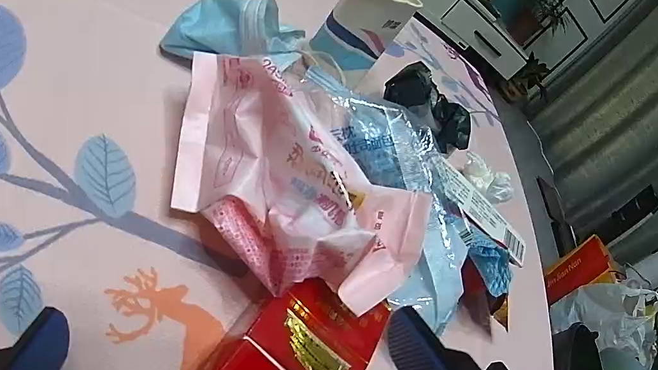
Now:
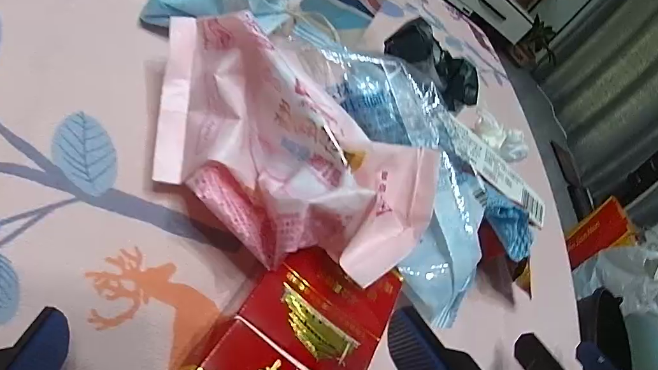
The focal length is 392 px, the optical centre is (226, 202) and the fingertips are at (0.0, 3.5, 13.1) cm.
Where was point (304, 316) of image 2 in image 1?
[303, 339]
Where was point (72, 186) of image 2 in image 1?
[93, 206]
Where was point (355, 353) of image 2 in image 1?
out of view
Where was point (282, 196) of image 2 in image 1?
[292, 232]
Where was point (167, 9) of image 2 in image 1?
[187, 41]
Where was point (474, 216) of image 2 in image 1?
[458, 254]
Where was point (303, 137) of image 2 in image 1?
[312, 179]
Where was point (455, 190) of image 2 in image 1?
[443, 231]
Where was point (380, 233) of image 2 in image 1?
[374, 268]
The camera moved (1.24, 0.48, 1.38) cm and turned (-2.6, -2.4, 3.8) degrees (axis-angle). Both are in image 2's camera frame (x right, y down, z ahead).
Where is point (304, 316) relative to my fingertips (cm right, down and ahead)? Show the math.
Match in image 1: (303, 339)
Lens distortion: too large to triangulate
Estimated depth ≈ 13.4 cm
Right of the camera ≈ 2.8 cm
Down from the camera ≈ 4.1 cm
Offset = (right, down, depth) − fingertips = (2.8, 4.1, 13.4) − (0.0, 3.5, 13.1) = (2.8, 0.6, 0.3) cm
Would the fingertips close on that exact spot? maybe
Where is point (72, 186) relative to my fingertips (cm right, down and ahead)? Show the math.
Match in image 1: (93, 206)
Lens distortion: too large to triangulate
Estimated depth ≈ 15.0 cm
Right of the camera ≈ -6.3 cm
Down from the camera ≈ -0.6 cm
Offset = (right, down, depth) − fingertips = (-6.3, -0.6, 15.0) − (0.0, 3.5, 13.1) = (-6.3, -4.1, 1.9) cm
Would the fingertips close on that exact spot? no
